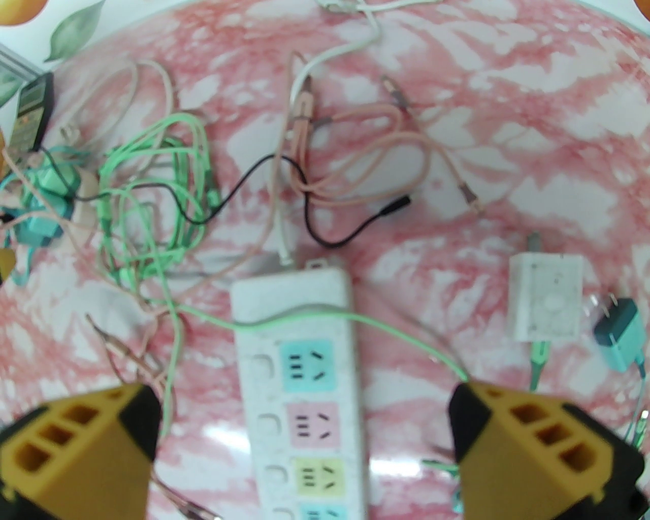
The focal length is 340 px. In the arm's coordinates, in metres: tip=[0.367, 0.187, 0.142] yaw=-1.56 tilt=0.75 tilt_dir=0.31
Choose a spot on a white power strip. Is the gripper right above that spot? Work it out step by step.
White power strip: at (298, 374)
Going straight down, the gripper lands at: (357, 367)
Gap right in the image ≈ -0.037 m
Gap up in the image ≈ -0.005 m
Image right, in the arm's axes = (cos(yaw), sin(yaw)) = (cos(-1.56), sin(-1.56)) = (0.011, -1.000)
Image up, in the arm's axes = (-sin(yaw), cos(yaw)) = (1.000, 0.011)
Move = gap right · image right + gap up · image up = -0.037 · (0.011, -1.000) + (-0.005) · (1.000, 0.011) = (-0.005, 0.037) m
Target = tip + move = (0.367, 0.187) + (-0.005, 0.037) = (0.362, 0.224) m
Length of the move = √((-0.005)² + 0.037²) = 0.037 m
Lined up (within 0.02 m)? 0.037 ≥ 0.02, so no
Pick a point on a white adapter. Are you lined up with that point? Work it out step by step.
White adapter: at (545, 291)
Going straight down, the gripper lands at: (357, 367)
Gap right in the image ≈ 0.124 m
Gap up in the image ≈ 0.038 m
Image right, in the arm's axes = (cos(yaw), sin(yaw)) = (cos(-1.56), sin(-1.56)) = (0.011, -1.000)
Image up, in the arm's axes = (-sin(yaw), cos(yaw)) = (1.000, 0.011)
Move = gap right · image right + gap up · image up = 0.124 · (0.011, -1.000) + 0.038 · (1.000, 0.011) = (0.039, -0.124) m
Target = tip + move = (0.367, 0.187) + (0.039, -0.124) = (0.406, 0.063) m
Length of the move = √(0.039² + (-0.124)²) = 0.130 m
Lined up (within 0.02 m)? 0.130 ≥ 0.02, so no
